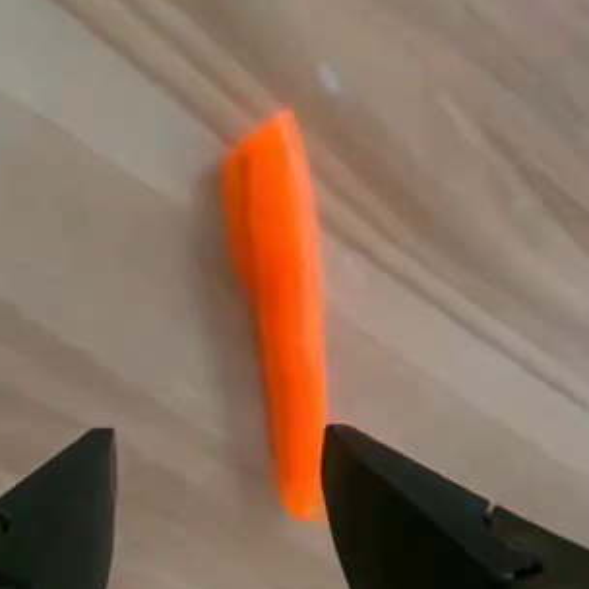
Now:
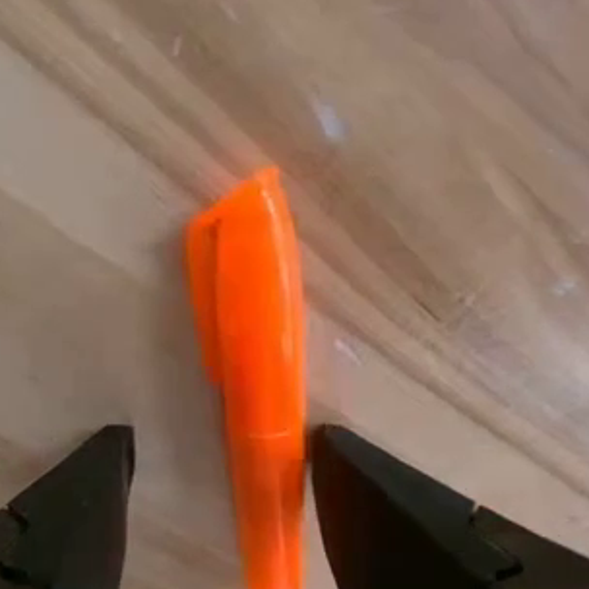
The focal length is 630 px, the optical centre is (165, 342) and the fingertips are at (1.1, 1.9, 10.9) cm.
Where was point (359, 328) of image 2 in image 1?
[363, 247]
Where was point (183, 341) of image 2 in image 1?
[221, 262]
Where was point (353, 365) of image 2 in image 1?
[360, 278]
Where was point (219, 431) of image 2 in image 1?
[253, 341]
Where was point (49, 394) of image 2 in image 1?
[112, 309]
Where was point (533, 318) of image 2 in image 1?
[501, 233]
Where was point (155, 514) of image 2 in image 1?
[199, 417]
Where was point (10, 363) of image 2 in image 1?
[85, 285]
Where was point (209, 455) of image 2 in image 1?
[244, 360]
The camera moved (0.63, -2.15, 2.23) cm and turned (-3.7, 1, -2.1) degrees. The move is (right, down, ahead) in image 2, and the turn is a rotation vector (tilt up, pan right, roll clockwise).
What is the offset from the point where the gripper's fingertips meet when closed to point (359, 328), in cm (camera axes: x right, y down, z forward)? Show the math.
Same point in image 1: (363, 247)
Lens distortion: small
Corrected for the turn = (363, 247) rotated by (3.7, -1, 2.1) degrees = (357, 213)
Shift in y = 213 - 328 = -115 px
Pixels from centre = 213 - 342 = -129 px
Depth = (focal length * move down - pixels from centre * move ahead) / shift = (630 * (-2.15) - (-129) * 2.23) / (-115) = (-1354.5 - (-287.67)) / (-115) = -1066.83 / (-115) = 9.3 cm
Right of the camera = (x - centre x) * depth / focal length = (359 - 165) * 9.3 / 630 = 2.9 cm
Down from the camera = (y - centre y) * depth / focal length = (328 - 342) * 9.3 / 630 = -0.2 cm
From the fingertips = (right, down, depth) - fingertips = (2.9, -0.2, 9.3) - (1.1, 1.9, 10.9) = (1.8, -2.1, -1.6) cm
Between the fingers? no
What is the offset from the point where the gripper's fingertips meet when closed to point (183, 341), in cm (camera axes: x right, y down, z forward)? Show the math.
Same point in image 1: (221, 262)
Lens distortion: small
Corrected for the turn = (221, 262) rotated by (3.7, -1, 2.1) degrees = (214, 222)
Shift in y = 222 - 341 = -119 px
Pixels from centre = 222 - 342 = -120 px
Depth = (focal length * move down - pixels from centre * move ahead) / shift = (630 * (-2.15) - (-120) * 2.23) / (-119) = (-1354.5 - (-267.6)) / (-119) = -1086.9 / (-119) = 9.1 cm
Right of the camera = (x - centre x) * depth / focal length = (183 - 165) * 9.1 / 630 = 0.3 cm
Down from the camera = (y - centre y) * depth / focal length = (341 - 342) * 9.1 / 630 = 0.0 cm
From the fingertips = (right, down, depth) - fingertips = (0.3, 0.0, 9.1) - (1.1, 1.9, 10.9) = (-0.8, -1.9, -1.8) cm
Between the fingers? no
